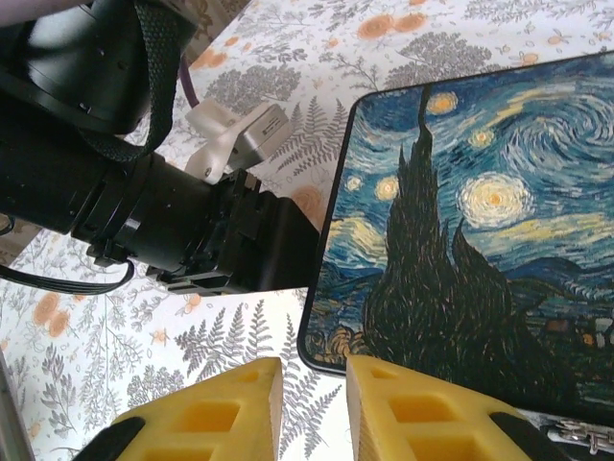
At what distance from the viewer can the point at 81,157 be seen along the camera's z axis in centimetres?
16.4

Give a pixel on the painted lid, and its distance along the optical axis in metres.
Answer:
[480,221], 0.174 metres

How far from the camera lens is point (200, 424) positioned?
7.2cm

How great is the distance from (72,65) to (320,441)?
23.9cm

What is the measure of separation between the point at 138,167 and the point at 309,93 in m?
0.278

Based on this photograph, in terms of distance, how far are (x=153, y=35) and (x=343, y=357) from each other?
15.2 cm

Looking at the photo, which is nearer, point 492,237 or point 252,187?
point 492,237

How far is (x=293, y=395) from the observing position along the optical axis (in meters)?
0.260

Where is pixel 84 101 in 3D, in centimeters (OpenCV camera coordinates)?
(-8.6, -4.9, 14.1)

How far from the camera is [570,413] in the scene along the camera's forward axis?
128 millimetres

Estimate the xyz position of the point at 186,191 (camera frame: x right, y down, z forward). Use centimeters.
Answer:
(-6.5, -2.0, 19.7)

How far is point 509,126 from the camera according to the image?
19.1 centimetres

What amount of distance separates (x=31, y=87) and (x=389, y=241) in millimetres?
162

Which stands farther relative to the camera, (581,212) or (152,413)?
(581,212)

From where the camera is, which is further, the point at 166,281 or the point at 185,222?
the point at 166,281

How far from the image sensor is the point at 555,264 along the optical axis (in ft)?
0.498

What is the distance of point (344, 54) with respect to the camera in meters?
0.424

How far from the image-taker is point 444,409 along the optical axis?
6.8 centimetres
